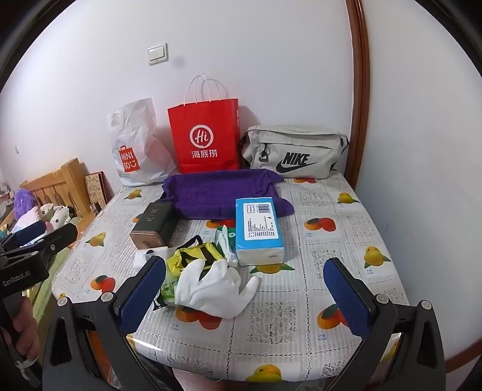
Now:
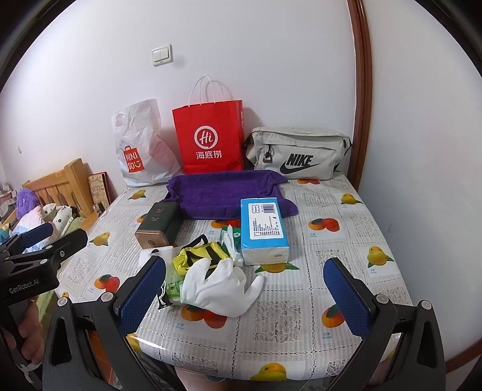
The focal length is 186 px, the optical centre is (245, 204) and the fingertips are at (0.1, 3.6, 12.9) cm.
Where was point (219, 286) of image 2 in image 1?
[214, 287]
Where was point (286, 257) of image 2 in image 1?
[281, 258]
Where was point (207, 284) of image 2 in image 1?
[201, 285]
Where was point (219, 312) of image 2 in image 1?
[214, 313]
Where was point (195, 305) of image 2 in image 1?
[190, 306]
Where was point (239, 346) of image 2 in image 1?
[234, 348]
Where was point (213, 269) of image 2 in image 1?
[207, 270]
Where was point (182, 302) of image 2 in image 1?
[177, 303]
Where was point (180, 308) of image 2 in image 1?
[175, 309]
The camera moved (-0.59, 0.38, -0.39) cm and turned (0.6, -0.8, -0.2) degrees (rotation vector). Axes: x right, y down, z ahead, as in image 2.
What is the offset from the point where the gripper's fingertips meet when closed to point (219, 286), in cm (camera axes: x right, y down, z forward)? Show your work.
Match in image 1: (214, 287)
Lens distortion: small
Without the rotation = (214, 287) rotated by (-0.6, 0.8, 0.2) degrees = (216, 289)
Disparity in x = 216 - 219 = -3 px, too small to triangulate
Depth by eye ≈ 27.5 cm
Right of the camera ≈ -4.0 cm
Down from the camera ≈ 13.1 cm
From the fingertips = (right, down, depth) - fingertips = (-4.0, 13.1, 27.5) - (0.1, 3.6, 12.9) = (-4.1, 9.5, 14.6) cm
Between the fingers? no
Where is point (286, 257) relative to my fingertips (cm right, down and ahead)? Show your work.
Match in image 1: (281, 258)
Lens distortion: small
Without the rotation = (281, 258) rotated by (-0.6, 0.8, 0.2) degrees = (284, 260)
Disparity in y = 260 - 257 = 3 px, too small to triangulate
Depth by eye ≈ 35.2 cm
Right of the camera ≈ 8.2 cm
Down from the camera ≈ 10.5 cm
From the fingertips = (right, down, depth) - fingertips = (8.2, 10.5, 35.2) - (0.1, 3.6, 12.9) = (8.1, 6.9, 22.3) cm
Between the fingers? no
